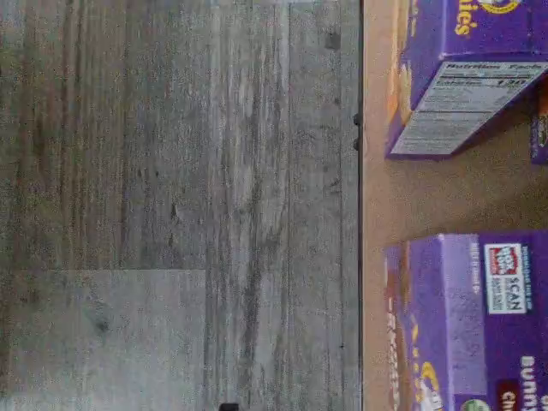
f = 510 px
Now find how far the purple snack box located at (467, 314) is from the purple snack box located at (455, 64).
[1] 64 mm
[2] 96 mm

2

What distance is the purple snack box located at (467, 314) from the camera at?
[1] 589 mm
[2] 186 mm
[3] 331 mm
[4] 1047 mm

2

